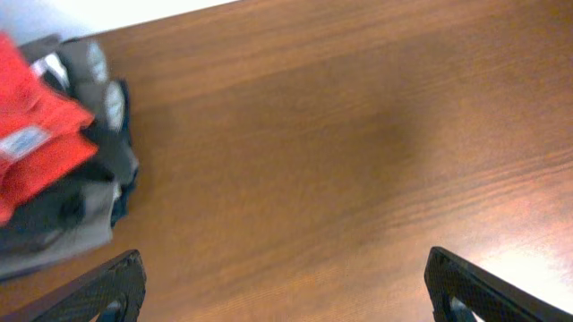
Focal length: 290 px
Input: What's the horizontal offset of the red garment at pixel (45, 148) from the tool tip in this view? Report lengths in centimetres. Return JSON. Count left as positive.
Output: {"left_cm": 23.4}
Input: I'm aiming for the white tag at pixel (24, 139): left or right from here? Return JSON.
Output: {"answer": "left"}
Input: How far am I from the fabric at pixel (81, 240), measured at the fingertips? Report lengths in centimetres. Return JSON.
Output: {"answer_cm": 30.5}
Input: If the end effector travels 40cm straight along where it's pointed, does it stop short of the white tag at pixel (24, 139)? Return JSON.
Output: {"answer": false}
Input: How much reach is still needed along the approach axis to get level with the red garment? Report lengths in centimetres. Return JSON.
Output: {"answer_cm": 18.5}
